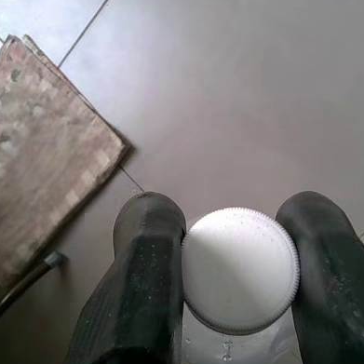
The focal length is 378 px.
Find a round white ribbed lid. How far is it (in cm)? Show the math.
Pixel: (239, 268)
Opposite edges: (241, 207), (241, 334)
Apparent span = 334 − 207 = 127 px
Physical span ≈ 2.9 cm
Depth = focal length × physical span / apparent span = 378 × 2.9 / 127 = 8.6 cm
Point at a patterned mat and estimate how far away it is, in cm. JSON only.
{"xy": [17, 152], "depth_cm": 74.3}
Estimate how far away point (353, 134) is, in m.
0.588
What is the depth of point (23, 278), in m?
0.791
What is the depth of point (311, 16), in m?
0.574
